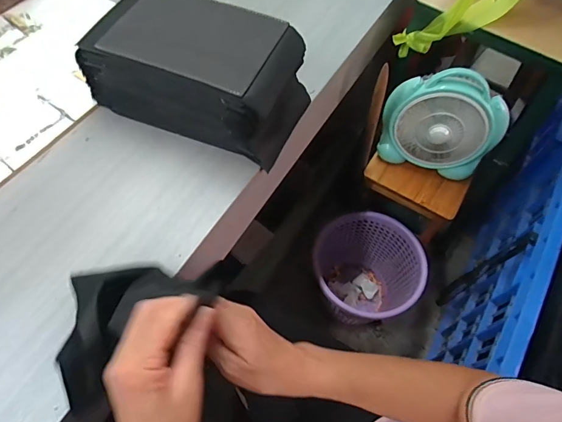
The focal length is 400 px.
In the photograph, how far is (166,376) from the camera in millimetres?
295

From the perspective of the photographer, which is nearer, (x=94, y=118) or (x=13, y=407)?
(x=13, y=407)

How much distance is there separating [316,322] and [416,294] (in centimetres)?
30.1

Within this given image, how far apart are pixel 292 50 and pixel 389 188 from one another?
473 mm

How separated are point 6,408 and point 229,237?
1.031ft

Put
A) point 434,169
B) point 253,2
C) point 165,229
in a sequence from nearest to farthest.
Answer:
point 165,229 → point 253,2 → point 434,169

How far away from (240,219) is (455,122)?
51.8cm

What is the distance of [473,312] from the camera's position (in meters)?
0.954

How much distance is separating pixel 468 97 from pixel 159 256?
665 millimetres

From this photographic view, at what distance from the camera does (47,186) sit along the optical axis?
1.808 ft

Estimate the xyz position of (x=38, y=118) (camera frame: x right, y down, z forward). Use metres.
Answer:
(-0.374, -0.142, 0.607)

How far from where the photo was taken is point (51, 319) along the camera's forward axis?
1.540ft

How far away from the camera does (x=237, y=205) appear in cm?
56.5

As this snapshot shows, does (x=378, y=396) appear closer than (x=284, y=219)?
Yes

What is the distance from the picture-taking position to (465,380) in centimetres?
41.1

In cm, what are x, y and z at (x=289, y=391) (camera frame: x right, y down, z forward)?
(0.8, 16.6, 37.5)

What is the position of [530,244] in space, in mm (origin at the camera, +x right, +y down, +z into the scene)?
(481, 65, 798)

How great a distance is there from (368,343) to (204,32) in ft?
3.108

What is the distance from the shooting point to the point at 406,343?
1.170 m

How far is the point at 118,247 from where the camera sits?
51.9 centimetres

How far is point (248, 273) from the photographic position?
105.1 centimetres

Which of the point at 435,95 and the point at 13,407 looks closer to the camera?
the point at 13,407

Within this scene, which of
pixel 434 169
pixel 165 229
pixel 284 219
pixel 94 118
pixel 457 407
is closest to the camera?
pixel 457 407
